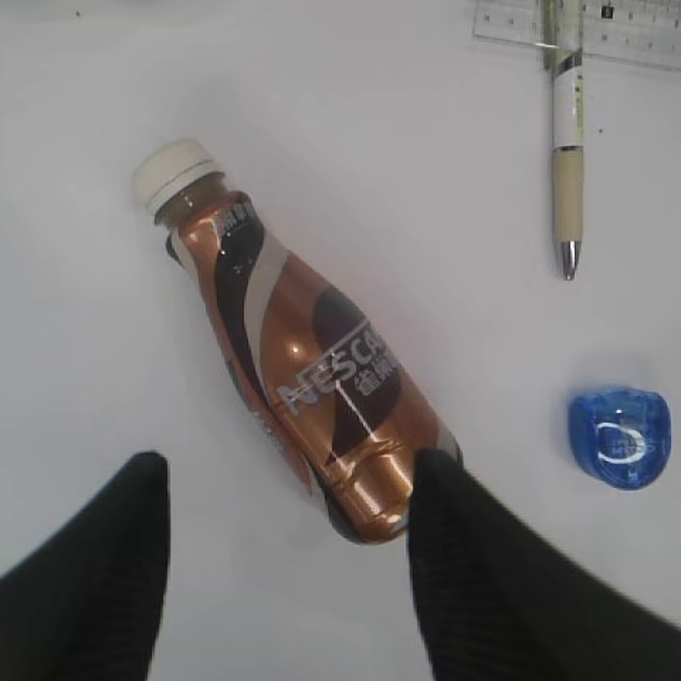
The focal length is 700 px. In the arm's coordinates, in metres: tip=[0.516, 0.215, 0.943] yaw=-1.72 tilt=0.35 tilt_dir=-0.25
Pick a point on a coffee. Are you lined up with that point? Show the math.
Coffee: at (295, 368)
Where the gripper would land: (271, 401)
Offset right in the picture ≈ 0.009 m
Offset up in the picture ≈ 0.013 m
Picture right, in the arm's axes = (cos(yaw), sin(yaw)) = (cos(-1.72), sin(-1.72)) = (-0.149, -0.989)
Picture up, in the arm's axes = (-sin(yaw), cos(yaw)) = (0.989, -0.149)
Move = offset right * picture right + offset up * picture up = 0.009 * (-0.149, -0.989) + 0.013 * (0.989, -0.149) = (0.012, -0.011) m
Target = tip + move = (0.516, 0.215) + (0.012, -0.011) = (0.528, 0.204) m
Distance to move = sqrt(0.012^2 + (-0.011)^2) = 0.016 m
Lined up (within 0.02 m)? 0.016 < 0.02, so yes
